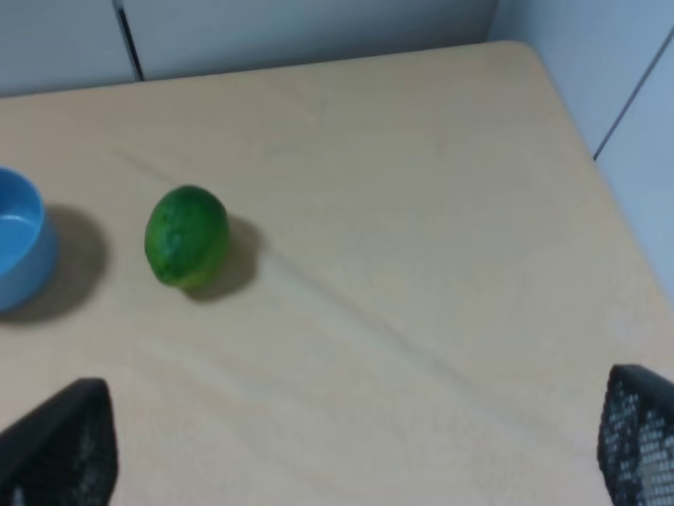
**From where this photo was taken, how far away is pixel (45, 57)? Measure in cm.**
Roughly 60.8 cm from the viewpoint.

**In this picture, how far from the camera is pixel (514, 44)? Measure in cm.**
Its depth is about 67.5 cm.

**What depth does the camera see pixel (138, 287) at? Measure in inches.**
It's 20.5 in away.

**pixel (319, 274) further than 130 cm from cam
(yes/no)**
No.

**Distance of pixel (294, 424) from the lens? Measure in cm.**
It's roughly 47.5 cm from the lens.

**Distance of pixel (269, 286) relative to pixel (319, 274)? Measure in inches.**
Close to 1.7 in.

